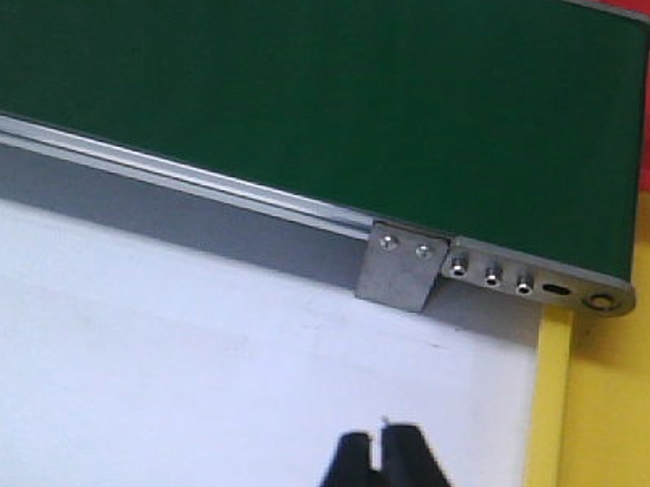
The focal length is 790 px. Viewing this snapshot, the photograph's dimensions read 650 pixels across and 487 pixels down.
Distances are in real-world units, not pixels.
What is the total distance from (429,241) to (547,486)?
112mm

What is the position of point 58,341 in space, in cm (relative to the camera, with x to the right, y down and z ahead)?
(-11.8, 4.3, 36.0)

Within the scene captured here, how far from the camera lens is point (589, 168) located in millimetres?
346

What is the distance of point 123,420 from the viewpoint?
34.4 centimetres

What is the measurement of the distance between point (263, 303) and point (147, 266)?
0.058 m

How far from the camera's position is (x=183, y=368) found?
0.358 m

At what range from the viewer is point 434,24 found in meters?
0.380

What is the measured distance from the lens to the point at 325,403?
1.164ft

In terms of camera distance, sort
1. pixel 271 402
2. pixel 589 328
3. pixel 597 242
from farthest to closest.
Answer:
pixel 589 328 > pixel 271 402 > pixel 597 242

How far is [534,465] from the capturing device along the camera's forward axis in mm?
324

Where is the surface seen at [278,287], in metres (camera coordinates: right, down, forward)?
(-0.022, 0.021, 0.382)

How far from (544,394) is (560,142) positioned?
112 mm

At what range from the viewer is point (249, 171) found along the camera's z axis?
0.330m

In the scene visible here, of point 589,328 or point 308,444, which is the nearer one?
point 308,444

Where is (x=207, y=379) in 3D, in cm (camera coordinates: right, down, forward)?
(-5.2, 6.1, 35.6)

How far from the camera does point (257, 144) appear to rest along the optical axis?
1.105 ft

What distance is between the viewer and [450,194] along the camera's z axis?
0.333 m

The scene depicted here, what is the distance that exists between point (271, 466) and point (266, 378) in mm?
40

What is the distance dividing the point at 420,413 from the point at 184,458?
0.344ft

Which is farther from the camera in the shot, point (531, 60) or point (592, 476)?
point (531, 60)

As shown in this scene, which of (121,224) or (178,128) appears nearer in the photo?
(178,128)

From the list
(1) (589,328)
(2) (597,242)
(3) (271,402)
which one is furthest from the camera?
(1) (589,328)

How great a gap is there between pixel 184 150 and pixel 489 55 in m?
0.149
